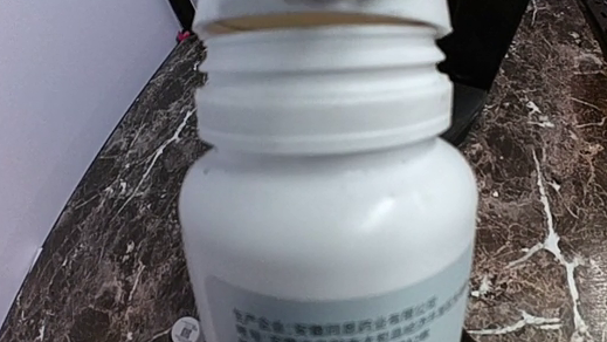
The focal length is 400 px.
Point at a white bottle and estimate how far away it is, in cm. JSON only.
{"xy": [329, 206], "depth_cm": 4.8}
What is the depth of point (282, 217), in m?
0.048
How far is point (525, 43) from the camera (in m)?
0.464
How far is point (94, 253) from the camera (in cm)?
40.4
